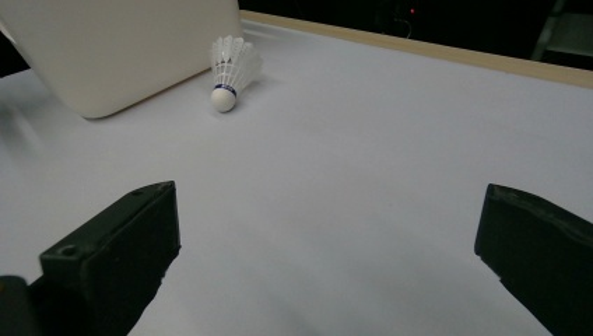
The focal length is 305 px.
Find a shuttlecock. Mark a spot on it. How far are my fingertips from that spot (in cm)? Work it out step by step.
Where the fingertips would meet: pixel (320, 185), depth ≈ 11.2 cm
Shuttlecock: pixel (231, 66), depth ≈ 33.1 cm
Ahead = object depth − fingertip depth = 33.1 − 11.2 = 21.9 cm
Right of the fingertips ≈ -7.9 cm
Down from the fingertips ≈ -11.7 cm
Total distance = √(ahead² + right² + down²) = √(21.9² + (-7.9)² + (-11.7)²) = 26.1 cm
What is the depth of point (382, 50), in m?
0.41
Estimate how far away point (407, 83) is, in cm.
33.4
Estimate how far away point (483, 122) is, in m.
0.26
